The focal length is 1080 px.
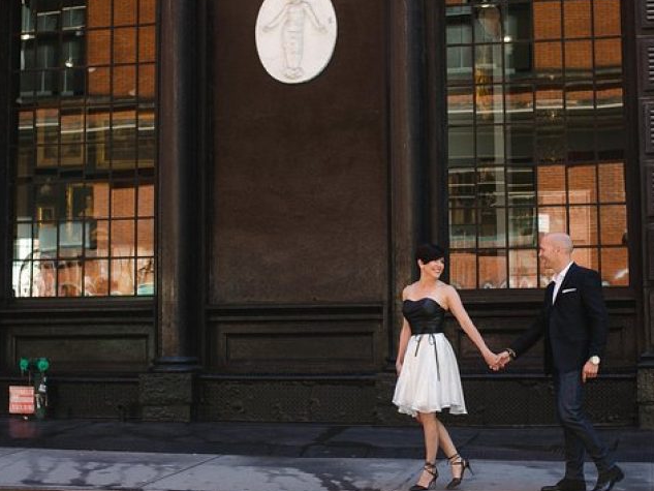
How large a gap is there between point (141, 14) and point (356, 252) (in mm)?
4169

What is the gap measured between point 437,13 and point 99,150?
459 cm

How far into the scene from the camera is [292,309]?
12.9 meters

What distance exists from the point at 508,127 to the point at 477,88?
0.60 m

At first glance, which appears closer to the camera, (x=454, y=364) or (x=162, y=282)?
(x=454, y=364)

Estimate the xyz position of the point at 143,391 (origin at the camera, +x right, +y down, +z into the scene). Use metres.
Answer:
(-2.16, 1.71, 12.82)

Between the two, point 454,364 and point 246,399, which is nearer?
point 454,364

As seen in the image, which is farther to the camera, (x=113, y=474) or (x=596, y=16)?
(x=596, y=16)

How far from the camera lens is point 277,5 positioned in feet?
43.5

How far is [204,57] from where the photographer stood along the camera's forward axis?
43.8ft

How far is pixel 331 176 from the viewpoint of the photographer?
511 inches

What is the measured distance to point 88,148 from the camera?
45.5ft

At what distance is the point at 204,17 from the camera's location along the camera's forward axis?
13.4 metres

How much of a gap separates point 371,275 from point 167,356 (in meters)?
2.58

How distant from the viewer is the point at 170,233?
42.2 feet

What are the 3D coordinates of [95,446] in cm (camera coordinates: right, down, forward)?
(-234, 202, 1107)

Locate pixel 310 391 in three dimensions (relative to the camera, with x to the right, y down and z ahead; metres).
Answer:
(-0.19, 1.70, 12.67)

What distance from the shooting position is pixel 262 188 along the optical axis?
13183 mm

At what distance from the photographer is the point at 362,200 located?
42.2 feet

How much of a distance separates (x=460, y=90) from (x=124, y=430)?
217 inches

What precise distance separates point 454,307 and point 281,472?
7.35 feet
